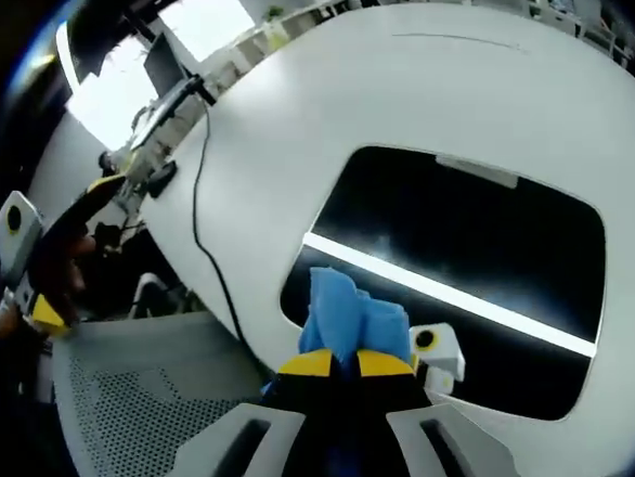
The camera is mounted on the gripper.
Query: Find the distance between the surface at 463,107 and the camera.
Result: Approximately 6.6 inches
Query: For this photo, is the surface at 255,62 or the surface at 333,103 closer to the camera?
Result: The surface at 333,103
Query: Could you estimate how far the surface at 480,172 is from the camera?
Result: Approximately 5.2 inches
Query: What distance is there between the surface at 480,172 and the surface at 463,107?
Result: Approximately 3.7 inches
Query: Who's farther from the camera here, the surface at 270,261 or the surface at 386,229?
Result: The surface at 270,261
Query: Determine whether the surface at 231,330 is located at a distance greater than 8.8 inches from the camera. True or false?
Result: False
